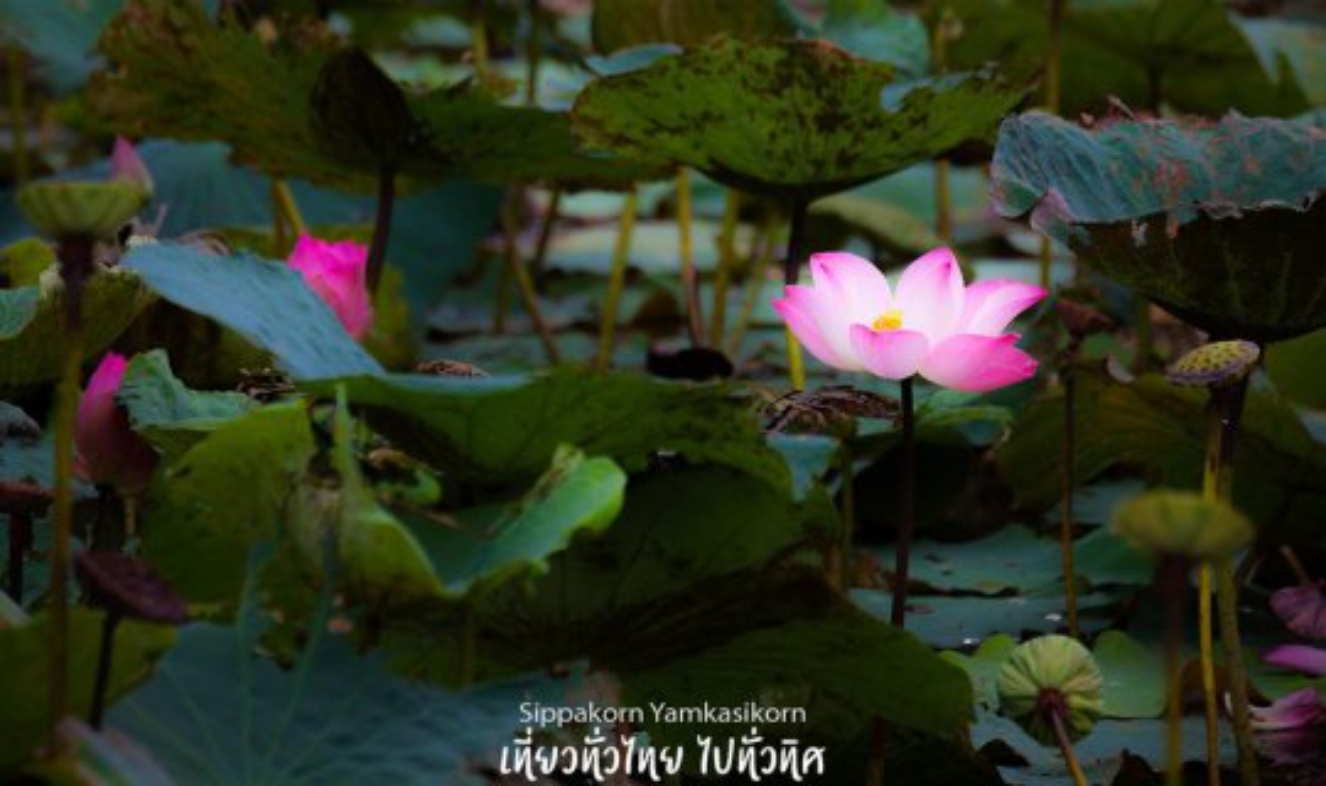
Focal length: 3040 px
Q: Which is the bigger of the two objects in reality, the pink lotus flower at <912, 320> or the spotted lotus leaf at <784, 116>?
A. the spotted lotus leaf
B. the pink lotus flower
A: A.
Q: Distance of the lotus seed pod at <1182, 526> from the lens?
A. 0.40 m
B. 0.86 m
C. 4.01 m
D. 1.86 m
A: D.
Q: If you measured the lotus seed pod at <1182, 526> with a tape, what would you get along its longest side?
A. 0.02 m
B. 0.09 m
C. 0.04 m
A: B.
